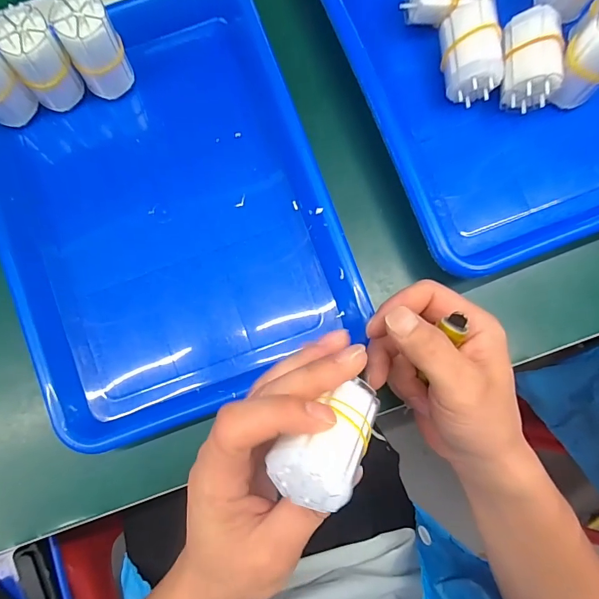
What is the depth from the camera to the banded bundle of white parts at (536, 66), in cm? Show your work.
Opposite edges: (536, 5), (531, 109)
True size across the line of sight: about 8.1 cm
Size in the image = sqrt((536 - 531)^2 + (109 - 5)^2) = 104 px
Focal length: about 390 px
Distance = focal length * true size / size in the image = 390 * 8.1 / 104 = 30.4 cm
